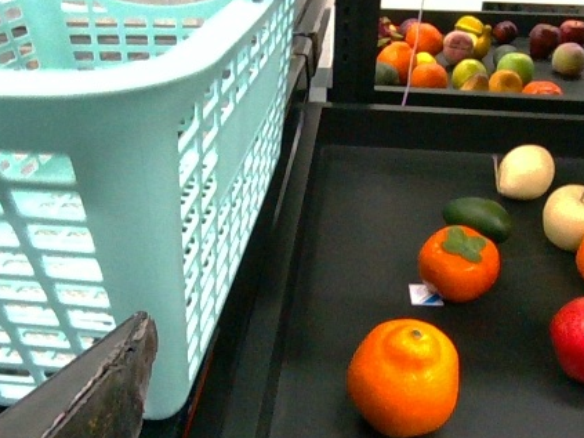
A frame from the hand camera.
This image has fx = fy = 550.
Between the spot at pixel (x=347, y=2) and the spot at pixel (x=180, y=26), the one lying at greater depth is the spot at pixel (x=347, y=2).
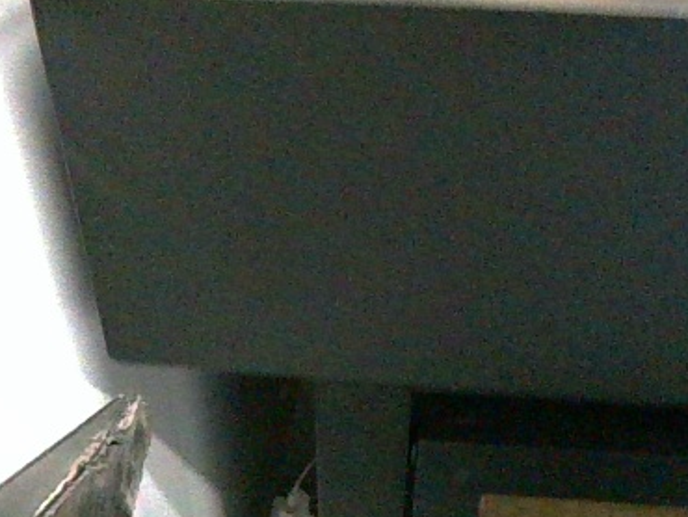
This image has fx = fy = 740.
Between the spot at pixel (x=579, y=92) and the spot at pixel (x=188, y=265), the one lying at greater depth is the spot at pixel (x=188, y=265).
